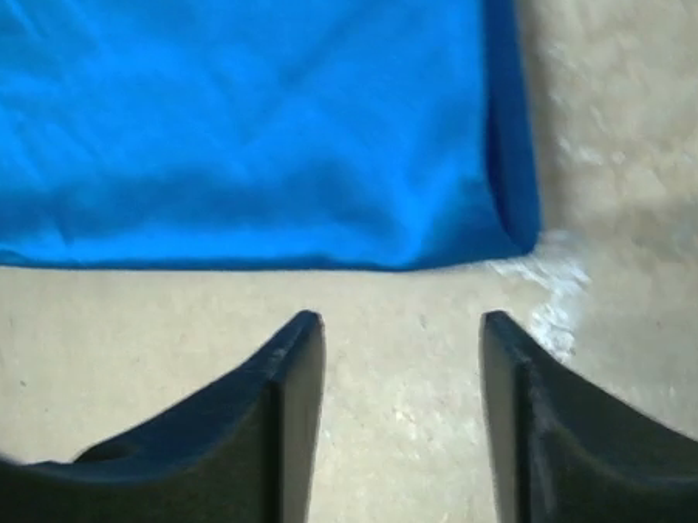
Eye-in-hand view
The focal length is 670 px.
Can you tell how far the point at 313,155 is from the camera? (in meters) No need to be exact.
0.21 m

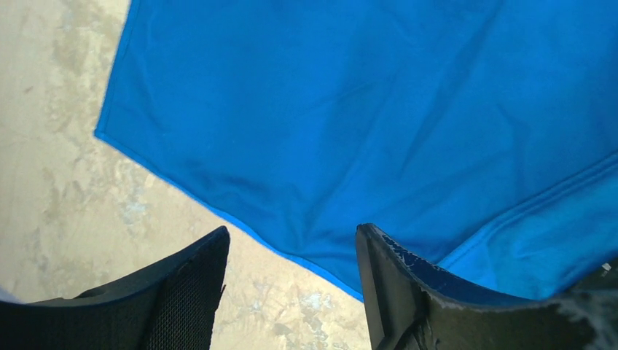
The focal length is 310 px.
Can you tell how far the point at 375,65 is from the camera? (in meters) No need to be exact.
0.23 m

